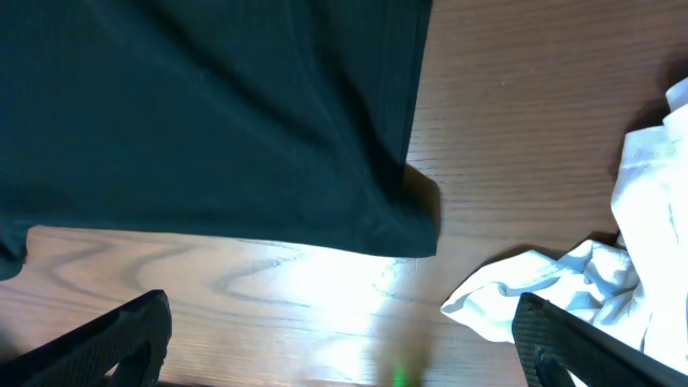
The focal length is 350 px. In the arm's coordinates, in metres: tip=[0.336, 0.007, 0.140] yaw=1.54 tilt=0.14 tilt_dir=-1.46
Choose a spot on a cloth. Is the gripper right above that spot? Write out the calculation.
Cloth: pixel (617, 285)
Going straight down, the gripper lands at: (375, 146)
Gap right in the image: about 0.164 m
Gap up in the image: about -0.080 m
Image right, in the arm's axes = (cos(yaw), sin(yaw)) = (cos(1.54), sin(1.54)) = (0.031, 1.000)
Image up, in the arm's axes = (-sin(yaw), cos(yaw)) = (-1.000, 0.031)
Move = gap right * image right + gap up * image up = 0.164 * (0.031, 1.000) + (-0.080) * (-1.000, 0.031) = (0.085, 0.162) m
Goal = tip + move = (0.336, 0.007) + (0.085, 0.162) = (0.421, 0.169) m
Distance to move = sqrt(0.085^2 + 0.162^2) = 0.183 m
Lined up (within 0.02 m)? 0.183 >= 0.02, so no
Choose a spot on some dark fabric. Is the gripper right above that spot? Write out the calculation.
Dark fabric: pixel (206, 116)
Going straight down, the gripper lands at: (375, 146)
Gap right in the image: about -0.118 m
Gap up in the image: about 0.014 m
Image right, in the arm's axes = (cos(yaw), sin(yaw)) = (cos(1.54), sin(1.54)) = (0.031, 1.000)
Image up, in the arm's axes = (-sin(yaw), cos(yaw)) = (-1.000, 0.031)
Move = gap right * image right + gap up * image up = -0.118 * (0.031, 1.000) + 0.014 * (-1.000, 0.031) = (-0.018, -0.118) m
Goal = tip + move = (0.336, 0.007) + (-0.018, -0.118) = (0.318, -0.111) m
Distance to move = sqrt((-0.018)^2 + (-0.118)^2) = 0.119 m
Lined up (within 0.02 m)? 0.119 >= 0.02, so no
